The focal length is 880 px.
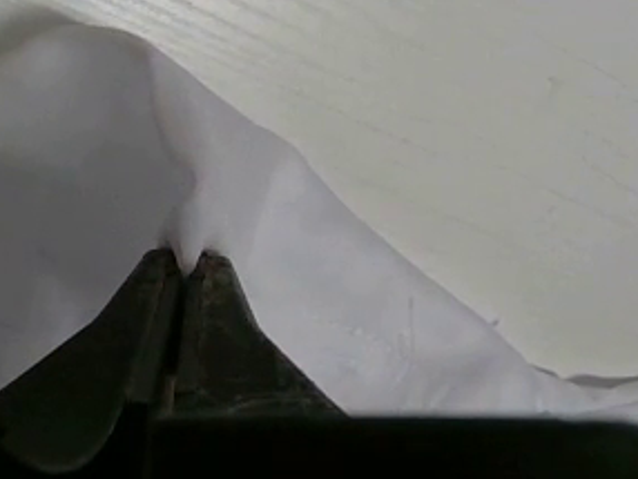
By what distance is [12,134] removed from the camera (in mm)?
167

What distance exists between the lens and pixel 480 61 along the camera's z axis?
21.0 cm

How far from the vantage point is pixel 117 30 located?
0.552ft

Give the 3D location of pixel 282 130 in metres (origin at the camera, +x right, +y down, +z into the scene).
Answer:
(-0.008, -0.024, 0.194)

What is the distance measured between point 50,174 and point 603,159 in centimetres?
14.6

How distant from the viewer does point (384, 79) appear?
0.200 metres

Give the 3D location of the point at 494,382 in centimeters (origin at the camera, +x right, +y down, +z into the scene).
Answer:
(4.8, 3.9, 25.2)

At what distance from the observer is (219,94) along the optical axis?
0.184 meters

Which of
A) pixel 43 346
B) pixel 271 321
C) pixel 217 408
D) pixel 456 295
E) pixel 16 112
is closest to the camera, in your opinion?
pixel 217 408

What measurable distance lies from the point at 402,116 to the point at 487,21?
0.098 ft

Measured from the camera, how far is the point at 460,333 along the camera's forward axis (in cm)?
24.0

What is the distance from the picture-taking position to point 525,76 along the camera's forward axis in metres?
0.218

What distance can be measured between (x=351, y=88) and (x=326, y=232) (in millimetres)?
35

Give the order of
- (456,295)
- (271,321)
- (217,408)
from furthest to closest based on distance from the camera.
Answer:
1. (456,295)
2. (271,321)
3. (217,408)

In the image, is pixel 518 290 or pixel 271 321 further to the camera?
pixel 518 290

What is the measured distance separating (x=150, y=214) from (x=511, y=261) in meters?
0.102

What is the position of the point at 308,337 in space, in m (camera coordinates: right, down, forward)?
(-0.003, 0.024, 0.218)

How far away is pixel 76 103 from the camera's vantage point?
6.71 inches

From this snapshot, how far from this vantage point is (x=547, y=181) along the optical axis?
0.234 meters

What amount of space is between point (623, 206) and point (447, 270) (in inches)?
2.23

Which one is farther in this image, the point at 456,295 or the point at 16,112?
the point at 456,295

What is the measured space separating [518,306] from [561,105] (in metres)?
0.056
